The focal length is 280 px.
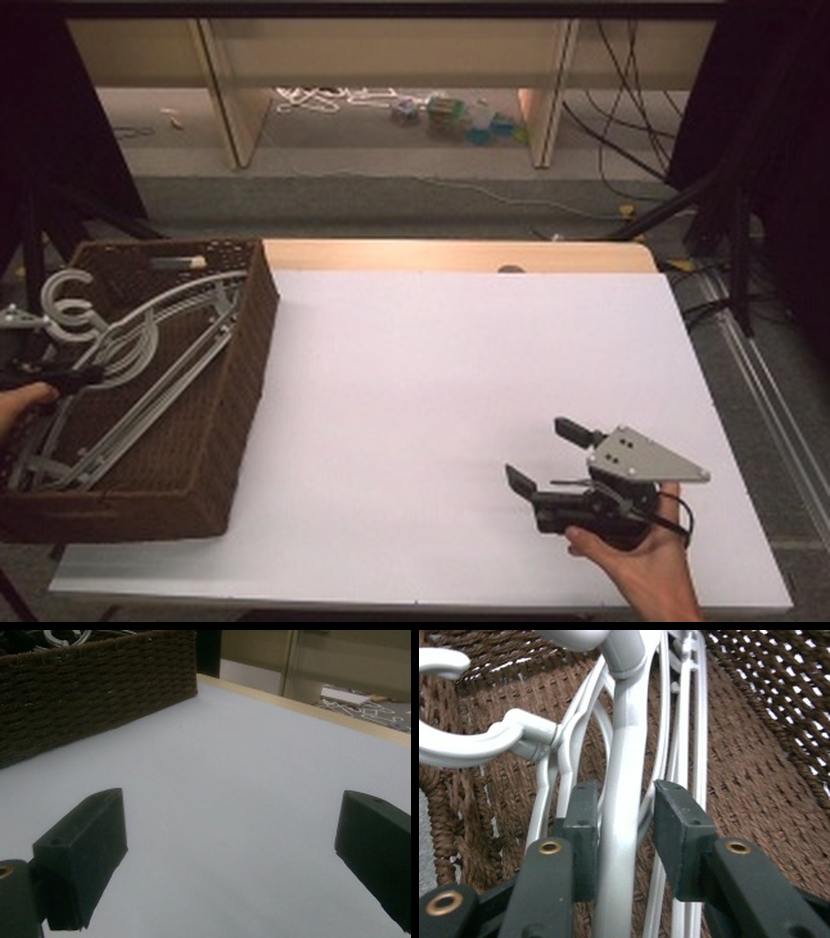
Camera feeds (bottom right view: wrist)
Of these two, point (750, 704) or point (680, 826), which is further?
point (750, 704)

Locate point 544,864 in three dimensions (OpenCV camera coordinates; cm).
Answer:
(-1.9, 1.9, 6.3)

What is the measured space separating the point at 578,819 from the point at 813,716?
0.207 m

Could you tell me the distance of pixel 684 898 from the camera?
8.3cm

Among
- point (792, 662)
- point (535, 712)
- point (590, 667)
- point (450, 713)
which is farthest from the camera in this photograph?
point (590, 667)

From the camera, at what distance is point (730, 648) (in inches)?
10.49

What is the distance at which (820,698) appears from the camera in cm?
20.1

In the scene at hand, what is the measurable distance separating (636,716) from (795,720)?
0.599ft

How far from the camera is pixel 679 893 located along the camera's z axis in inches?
3.25

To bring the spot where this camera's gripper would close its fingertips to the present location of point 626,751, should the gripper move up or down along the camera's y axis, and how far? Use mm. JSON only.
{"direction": "up", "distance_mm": 19}

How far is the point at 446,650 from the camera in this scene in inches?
5.05

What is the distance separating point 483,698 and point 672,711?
0.169 meters

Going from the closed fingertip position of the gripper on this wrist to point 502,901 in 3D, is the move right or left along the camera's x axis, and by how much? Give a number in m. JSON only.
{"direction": "left", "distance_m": 0.030}

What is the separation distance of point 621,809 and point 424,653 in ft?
0.389

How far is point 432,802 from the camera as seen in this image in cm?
13.8

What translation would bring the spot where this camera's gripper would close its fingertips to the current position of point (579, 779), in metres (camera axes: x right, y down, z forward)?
(-0.036, -0.011, 0.104)

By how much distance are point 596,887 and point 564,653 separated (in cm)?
24.6

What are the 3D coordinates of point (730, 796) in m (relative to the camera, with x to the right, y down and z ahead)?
(0.080, 0.009, 0.219)

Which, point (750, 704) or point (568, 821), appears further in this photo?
point (750, 704)

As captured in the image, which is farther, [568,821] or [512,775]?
[512,775]

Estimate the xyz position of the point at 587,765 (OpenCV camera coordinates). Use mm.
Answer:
(-30, -15, 223)

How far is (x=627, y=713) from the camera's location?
0.324 ft

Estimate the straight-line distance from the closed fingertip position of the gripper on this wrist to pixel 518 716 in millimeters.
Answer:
61

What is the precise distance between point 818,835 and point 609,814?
190 mm

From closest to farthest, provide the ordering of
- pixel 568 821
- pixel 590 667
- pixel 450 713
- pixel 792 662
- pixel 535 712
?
pixel 568 821 < pixel 450 713 < pixel 792 662 < pixel 535 712 < pixel 590 667

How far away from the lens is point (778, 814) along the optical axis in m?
0.215

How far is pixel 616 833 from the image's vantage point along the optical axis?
8.9 cm
